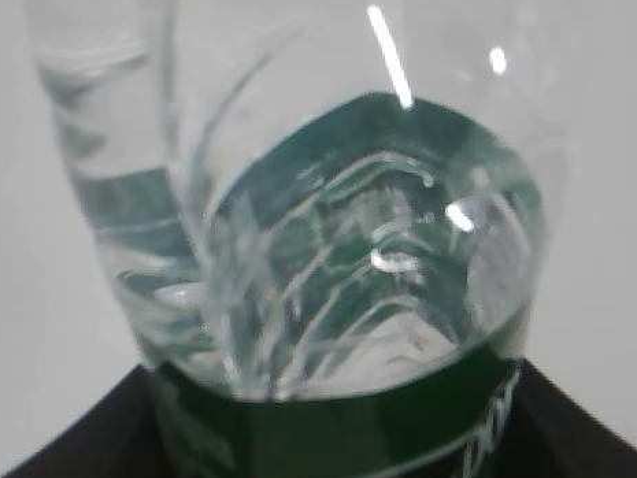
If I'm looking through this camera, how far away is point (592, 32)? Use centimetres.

32.1 cm.

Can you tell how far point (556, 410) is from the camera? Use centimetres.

9.4 cm.

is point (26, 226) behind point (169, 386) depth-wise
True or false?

True.

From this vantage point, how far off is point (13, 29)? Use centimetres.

28.9 cm.

